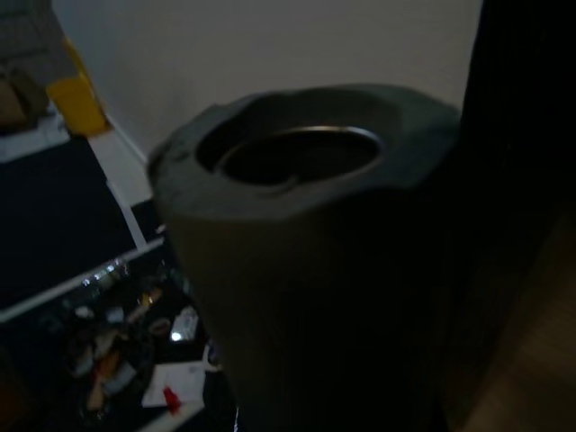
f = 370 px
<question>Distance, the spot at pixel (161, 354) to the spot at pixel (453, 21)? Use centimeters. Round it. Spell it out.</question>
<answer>Ninety-one centimetres</answer>
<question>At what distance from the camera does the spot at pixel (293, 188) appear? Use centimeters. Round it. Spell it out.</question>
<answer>Eight centimetres</answer>
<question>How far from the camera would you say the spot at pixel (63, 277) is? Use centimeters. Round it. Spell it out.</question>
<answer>One hundred fourteen centimetres</answer>
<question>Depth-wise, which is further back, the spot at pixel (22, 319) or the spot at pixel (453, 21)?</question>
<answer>The spot at pixel (22, 319)</answer>
